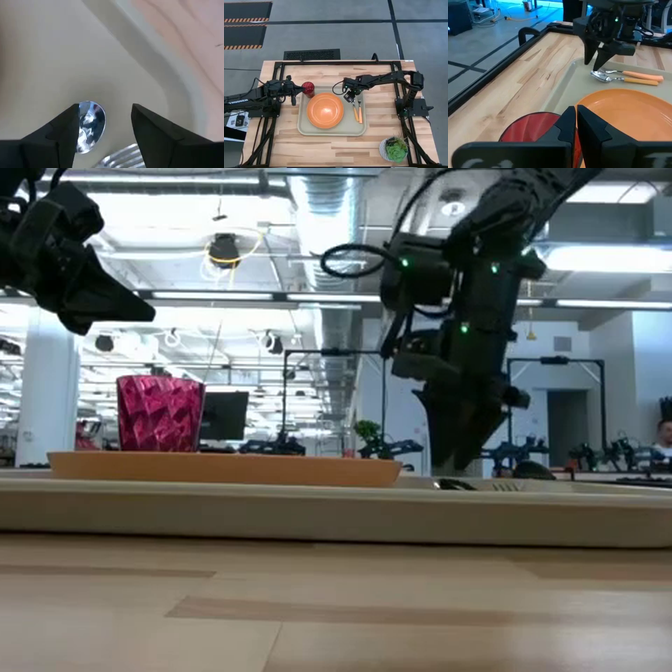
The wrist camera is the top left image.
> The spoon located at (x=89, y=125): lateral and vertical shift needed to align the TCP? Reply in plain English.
The gripper is lined up with the spoon located at (x=89, y=125) once it moves 1 cm left and 3 cm down.
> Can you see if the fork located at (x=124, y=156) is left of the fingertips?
nope
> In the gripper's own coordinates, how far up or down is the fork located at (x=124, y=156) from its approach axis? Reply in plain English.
The gripper-frame vertical offset from the gripper line to the fork located at (x=124, y=156) comes out to 6 cm down.
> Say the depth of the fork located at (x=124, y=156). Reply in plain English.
The image puts the fork located at (x=124, y=156) at a depth of 14 cm.
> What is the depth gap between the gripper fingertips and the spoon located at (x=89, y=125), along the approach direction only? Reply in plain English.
Along the gripper's pointing direction, the spoon located at (x=89, y=125) lies ahead of the fingertips by 2 cm.
